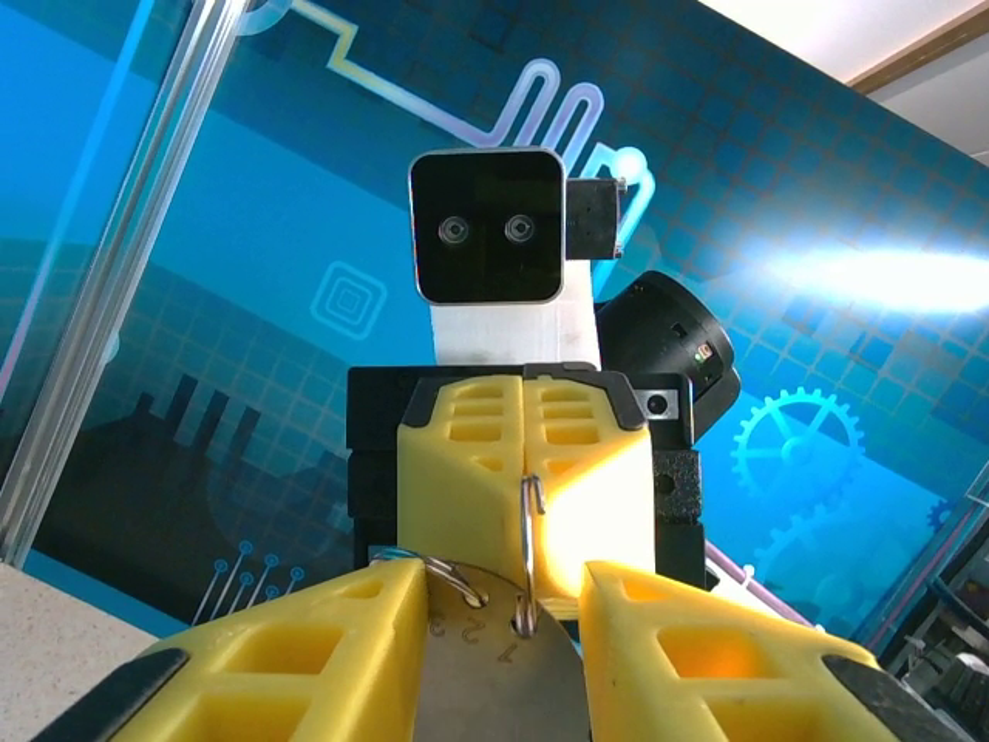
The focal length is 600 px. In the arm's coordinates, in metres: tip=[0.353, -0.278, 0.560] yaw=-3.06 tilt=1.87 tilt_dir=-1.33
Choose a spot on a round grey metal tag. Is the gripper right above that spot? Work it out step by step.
Round grey metal tag: at (486, 657)
Going straight down, the gripper lands at: (502, 591)
Gap right in the image: about 0.002 m
Gap up in the image: about -0.002 m
Image right, in the arm's axes = (cos(yaw), sin(yaw)) = (cos(-3.06), sin(-3.06)) = (-0.997, -0.082)
Image up, in the arm's axes = (-sin(yaw), cos(yaw)) = (0.082, -0.997)
Move = gap right * image right + gap up * image up = 0.002 * (-0.997, -0.082) + (-0.002) * (0.082, -0.997) = (-0.002, 0.002) m
Target = tip + move = (0.353, -0.278) + (-0.002, 0.002) = (0.351, -0.276) m
Distance to move = sqrt((-0.002)^2 + 0.002^2) = 0.003 m
Lined up (within 0.02 m)? 0.003 < 0.02, so yes
